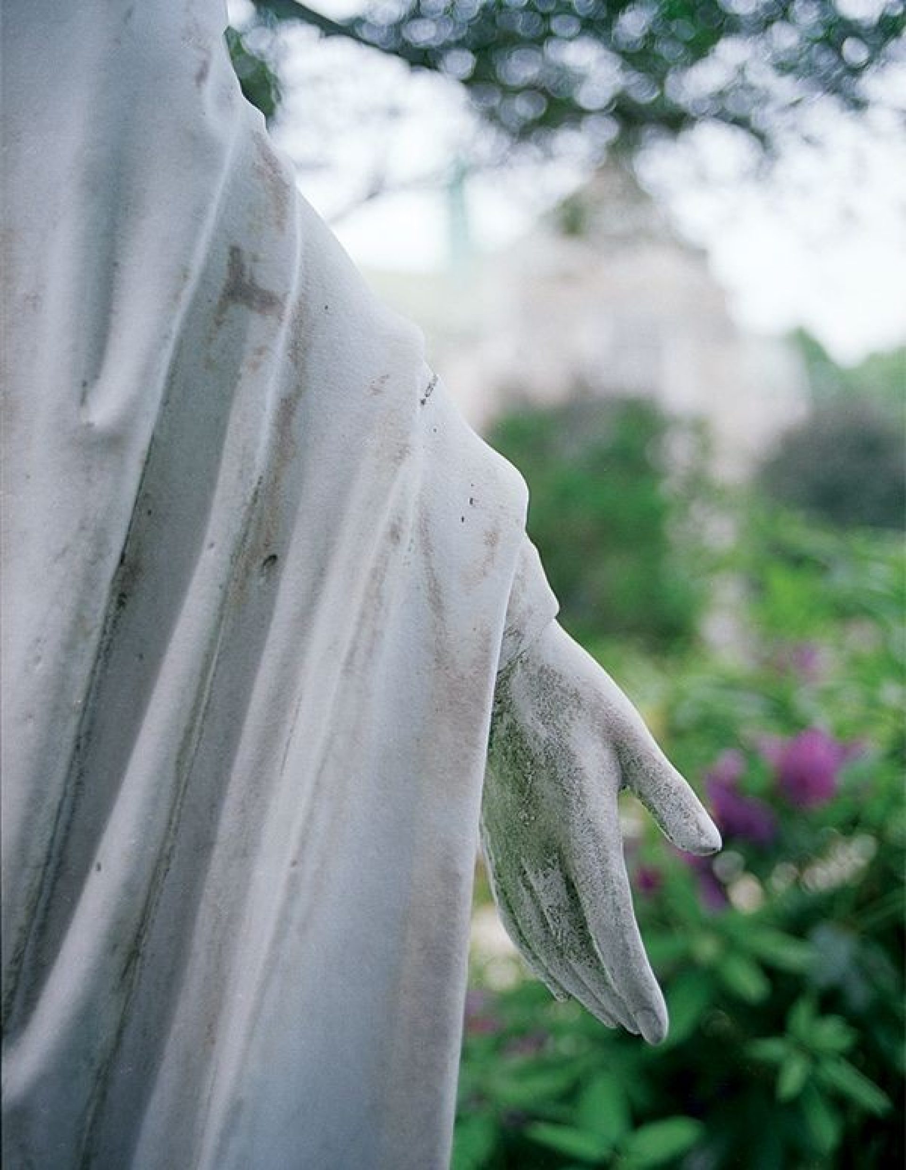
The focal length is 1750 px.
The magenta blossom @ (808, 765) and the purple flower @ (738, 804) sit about 10 cm from each other.
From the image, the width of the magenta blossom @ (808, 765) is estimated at 11 cm.
